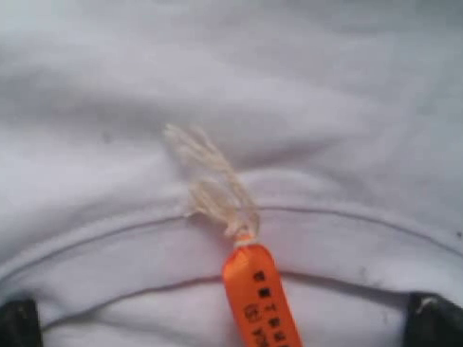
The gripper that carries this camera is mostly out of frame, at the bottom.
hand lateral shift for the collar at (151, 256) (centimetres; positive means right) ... -2
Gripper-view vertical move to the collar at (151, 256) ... up
